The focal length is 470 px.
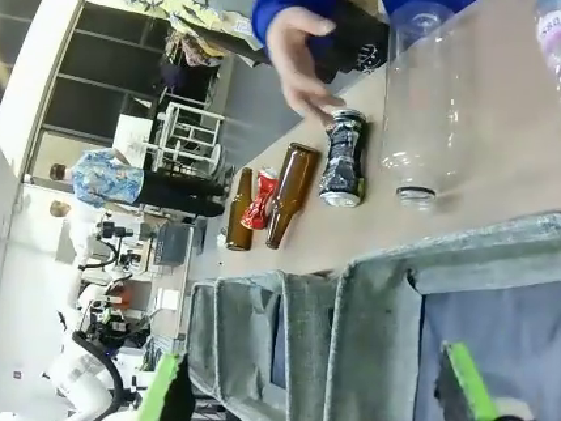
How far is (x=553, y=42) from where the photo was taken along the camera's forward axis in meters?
0.324

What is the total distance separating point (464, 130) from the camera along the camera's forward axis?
1.565 ft

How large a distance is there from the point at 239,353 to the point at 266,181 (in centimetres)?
36.5

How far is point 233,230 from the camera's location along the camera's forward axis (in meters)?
1.070

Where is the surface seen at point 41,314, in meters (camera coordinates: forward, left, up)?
(4.652, 2.641, -1.118)

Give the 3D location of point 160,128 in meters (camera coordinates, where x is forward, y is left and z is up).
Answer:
(5.106, 1.345, 0.913)

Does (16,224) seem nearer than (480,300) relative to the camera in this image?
No

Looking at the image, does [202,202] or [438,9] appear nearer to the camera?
[438,9]

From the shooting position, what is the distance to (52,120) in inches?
198.91

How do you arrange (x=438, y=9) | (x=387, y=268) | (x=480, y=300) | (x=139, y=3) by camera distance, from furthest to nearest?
(x=139, y=3)
(x=438, y=9)
(x=387, y=268)
(x=480, y=300)

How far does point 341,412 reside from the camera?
448 mm

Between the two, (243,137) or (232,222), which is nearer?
(232,222)

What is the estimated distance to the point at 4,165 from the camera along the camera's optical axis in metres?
4.407

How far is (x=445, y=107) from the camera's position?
1.686 ft

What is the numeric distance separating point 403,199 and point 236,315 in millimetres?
398

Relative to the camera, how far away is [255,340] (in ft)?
2.678

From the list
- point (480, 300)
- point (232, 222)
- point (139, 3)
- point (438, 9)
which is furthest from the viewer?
point (139, 3)

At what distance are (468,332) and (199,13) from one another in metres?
1.175

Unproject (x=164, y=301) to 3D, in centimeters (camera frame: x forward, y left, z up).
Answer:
(258.2, 66.1, -50.9)

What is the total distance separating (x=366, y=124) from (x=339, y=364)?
14.20 inches

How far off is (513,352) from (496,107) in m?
0.242

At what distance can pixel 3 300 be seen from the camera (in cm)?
454.2

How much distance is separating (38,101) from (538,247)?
5.500 meters
